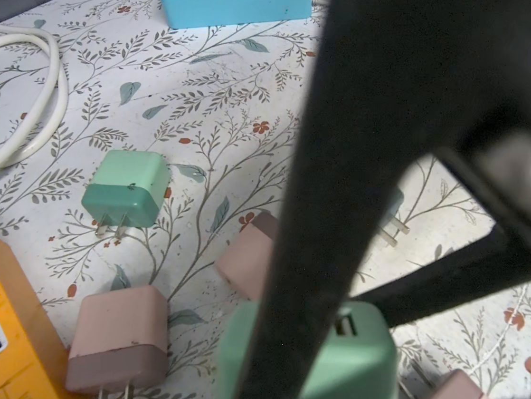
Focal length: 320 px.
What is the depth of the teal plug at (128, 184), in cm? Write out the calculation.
Real span ≈ 5.1 cm
Opposite edges: (113, 224), (141, 151)
Span in pixels = √((141 − 113)² + (224 − 151)²) = 78 px
Distance from the camera = focal length × real span / span in pixels = 320 × 5.1 / 78 = 20.9 cm
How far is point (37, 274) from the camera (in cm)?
20.9
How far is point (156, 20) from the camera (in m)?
0.36
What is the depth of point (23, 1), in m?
0.40
